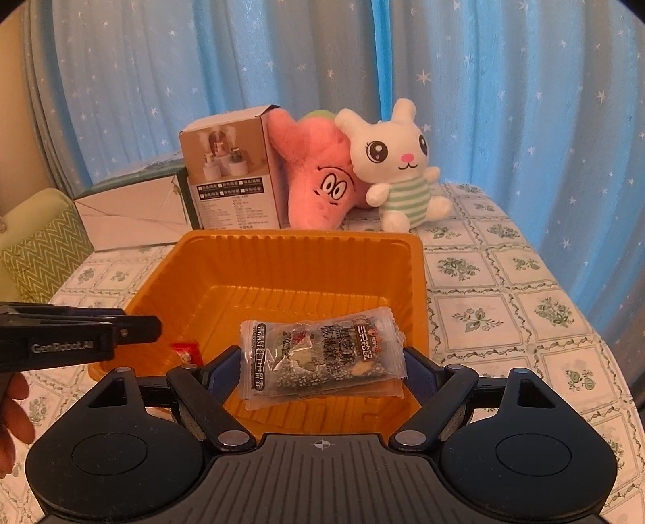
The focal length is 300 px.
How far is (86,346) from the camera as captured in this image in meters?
0.116

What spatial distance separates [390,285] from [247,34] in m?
0.644

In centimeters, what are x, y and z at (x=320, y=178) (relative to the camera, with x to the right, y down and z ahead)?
(-0.1, -14.3, 41.6)

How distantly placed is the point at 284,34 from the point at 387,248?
55.8cm

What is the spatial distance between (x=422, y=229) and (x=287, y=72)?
470 mm

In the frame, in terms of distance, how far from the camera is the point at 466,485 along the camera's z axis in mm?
40

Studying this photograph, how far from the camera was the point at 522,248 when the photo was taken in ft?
1.185

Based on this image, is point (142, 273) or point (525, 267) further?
point (142, 273)

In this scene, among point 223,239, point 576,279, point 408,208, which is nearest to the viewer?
point 223,239

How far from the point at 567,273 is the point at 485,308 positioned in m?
0.544

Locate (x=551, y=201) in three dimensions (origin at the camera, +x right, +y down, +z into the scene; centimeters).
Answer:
(54.6, -18.4, 54.6)

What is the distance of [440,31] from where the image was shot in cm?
37.5

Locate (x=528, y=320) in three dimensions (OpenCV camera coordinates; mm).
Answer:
(223, 45, 269)

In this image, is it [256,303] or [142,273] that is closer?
[256,303]

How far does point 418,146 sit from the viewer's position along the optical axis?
0.366m

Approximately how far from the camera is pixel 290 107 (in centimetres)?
61.6

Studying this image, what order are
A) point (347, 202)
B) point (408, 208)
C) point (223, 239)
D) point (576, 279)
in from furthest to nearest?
1. point (576, 279)
2. point (347, 202)
3. point (408, 208)
4. point (223, 239)

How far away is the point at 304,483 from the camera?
4.4 centimetres

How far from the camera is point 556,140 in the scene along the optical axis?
45.4cm

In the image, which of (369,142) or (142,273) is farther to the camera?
(142,273)

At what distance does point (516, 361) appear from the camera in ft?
0.778

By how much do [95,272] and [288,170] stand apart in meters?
0.395

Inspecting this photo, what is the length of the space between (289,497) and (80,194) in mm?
647
